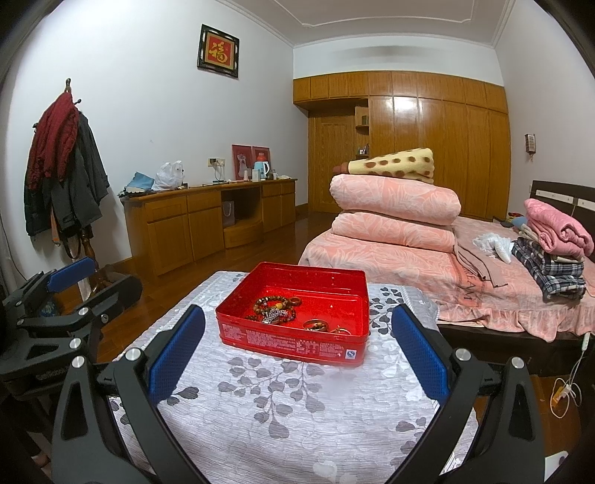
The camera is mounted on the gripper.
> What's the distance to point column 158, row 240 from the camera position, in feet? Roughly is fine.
5 feet
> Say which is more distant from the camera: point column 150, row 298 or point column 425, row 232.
Point column 150, row 298
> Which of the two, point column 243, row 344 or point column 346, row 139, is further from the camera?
Point column 346, row 139
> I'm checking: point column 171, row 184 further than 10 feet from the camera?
No
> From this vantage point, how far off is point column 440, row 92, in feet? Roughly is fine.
8 feet
